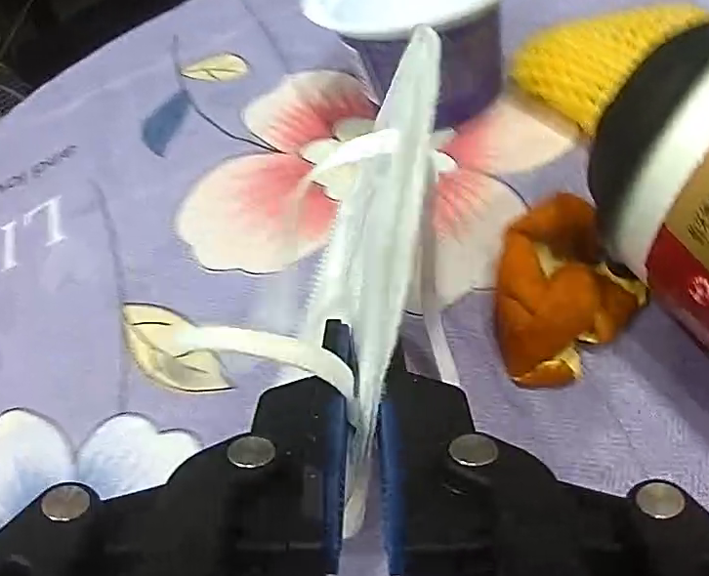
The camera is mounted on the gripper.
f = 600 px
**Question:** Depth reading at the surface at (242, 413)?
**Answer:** 185 mm

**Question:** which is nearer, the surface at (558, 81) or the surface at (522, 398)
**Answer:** The surface at (522, 398)

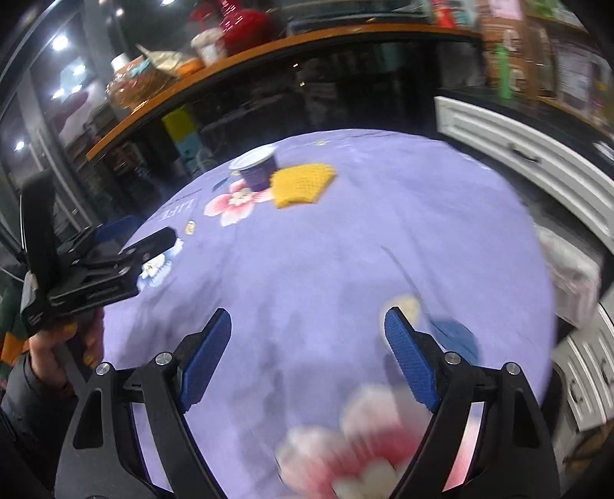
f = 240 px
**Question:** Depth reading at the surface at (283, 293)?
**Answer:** 230 mm

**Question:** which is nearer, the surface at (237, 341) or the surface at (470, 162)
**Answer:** The surface at (237, 341)

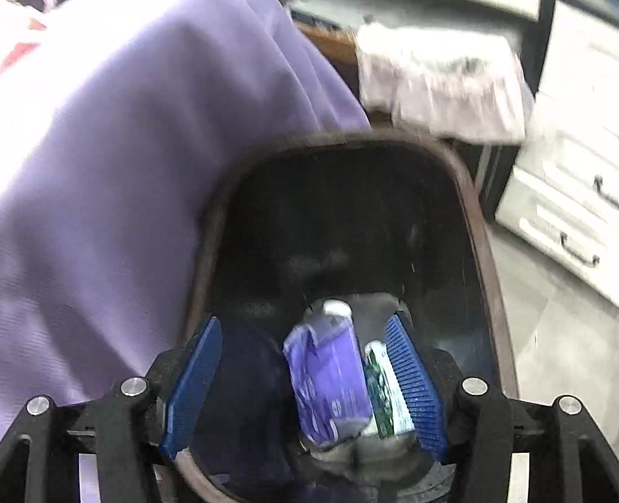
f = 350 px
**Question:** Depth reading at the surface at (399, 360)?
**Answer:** 107 mm

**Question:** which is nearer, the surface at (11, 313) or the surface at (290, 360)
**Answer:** The surface at (11, 313)

